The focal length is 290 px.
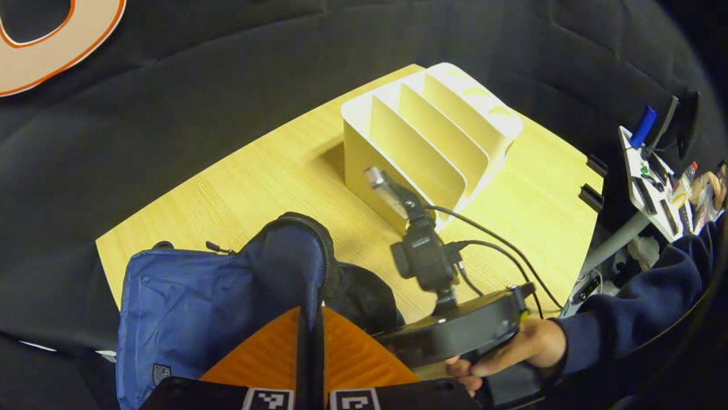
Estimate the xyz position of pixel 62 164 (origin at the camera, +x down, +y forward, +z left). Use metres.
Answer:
(-0.074, 0.273, 0.499)

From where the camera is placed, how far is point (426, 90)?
632 mm

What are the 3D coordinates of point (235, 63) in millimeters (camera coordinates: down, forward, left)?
(-306, 438, 228)

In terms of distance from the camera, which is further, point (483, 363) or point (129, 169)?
point (129, 169)

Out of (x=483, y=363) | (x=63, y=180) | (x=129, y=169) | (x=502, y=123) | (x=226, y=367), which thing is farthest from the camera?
(x=502, y=123)

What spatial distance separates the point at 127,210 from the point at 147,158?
0.162 meters

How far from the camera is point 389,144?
576mm

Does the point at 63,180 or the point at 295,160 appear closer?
the point at 63,180

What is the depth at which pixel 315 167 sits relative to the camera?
2.127ft

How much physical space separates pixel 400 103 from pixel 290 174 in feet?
1.018

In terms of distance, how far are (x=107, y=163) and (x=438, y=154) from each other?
612mm

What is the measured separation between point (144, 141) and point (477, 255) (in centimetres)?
70.9

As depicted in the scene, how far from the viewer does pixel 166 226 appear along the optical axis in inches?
20.06

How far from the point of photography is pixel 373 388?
7.4 centimetres

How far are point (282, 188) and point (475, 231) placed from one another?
1.436 feet

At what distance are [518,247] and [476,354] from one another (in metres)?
0.457

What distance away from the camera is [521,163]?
73.5cm

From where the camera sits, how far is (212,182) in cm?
58.8

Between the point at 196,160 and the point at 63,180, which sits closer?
the point at 63,180

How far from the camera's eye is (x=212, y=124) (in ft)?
1.691

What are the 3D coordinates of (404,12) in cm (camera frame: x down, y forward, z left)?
(-63.2, 66.0, -16.0)

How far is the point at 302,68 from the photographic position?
0.585 meters

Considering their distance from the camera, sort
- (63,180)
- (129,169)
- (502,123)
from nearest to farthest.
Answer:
(63,180)
(129,169)
(502,123)
